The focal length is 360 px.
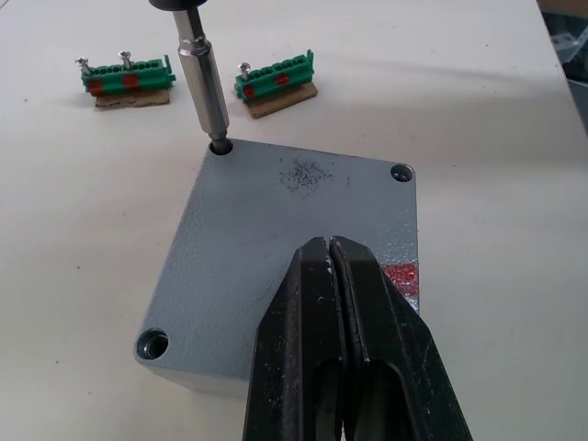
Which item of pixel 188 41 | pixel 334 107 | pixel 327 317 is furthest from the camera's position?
pixel 334 107

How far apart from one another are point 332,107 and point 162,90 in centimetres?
9.9

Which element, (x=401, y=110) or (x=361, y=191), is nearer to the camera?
(x=361, y=191)

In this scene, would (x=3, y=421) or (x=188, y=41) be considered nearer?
(x=188, y=41)

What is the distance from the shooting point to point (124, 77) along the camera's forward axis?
0.20m

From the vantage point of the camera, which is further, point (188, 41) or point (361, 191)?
point (361, 191)

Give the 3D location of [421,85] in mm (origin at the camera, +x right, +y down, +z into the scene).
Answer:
(79, -86, 225)

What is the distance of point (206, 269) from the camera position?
9.9 cm

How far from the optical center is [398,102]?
0.22 meters

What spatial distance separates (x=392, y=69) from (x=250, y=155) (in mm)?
157

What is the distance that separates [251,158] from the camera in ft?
0.39

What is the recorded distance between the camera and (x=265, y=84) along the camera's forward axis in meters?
0.20

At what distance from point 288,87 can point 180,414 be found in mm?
173

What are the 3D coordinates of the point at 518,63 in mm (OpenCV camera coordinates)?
(154, -109, 245)

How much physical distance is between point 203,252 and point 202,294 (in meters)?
0.01

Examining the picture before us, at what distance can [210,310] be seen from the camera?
0.09 m

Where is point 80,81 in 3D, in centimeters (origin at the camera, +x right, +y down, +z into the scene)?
(-12.7, -8.4, 21.1)

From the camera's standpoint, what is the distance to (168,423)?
0.12 meters

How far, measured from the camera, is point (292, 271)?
0.09m

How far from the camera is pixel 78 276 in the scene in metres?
0.15

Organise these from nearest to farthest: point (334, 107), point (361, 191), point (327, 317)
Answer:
1. point (327, 317)
2. point (361, 191)
3. point (334, 107)

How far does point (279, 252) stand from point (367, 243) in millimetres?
26
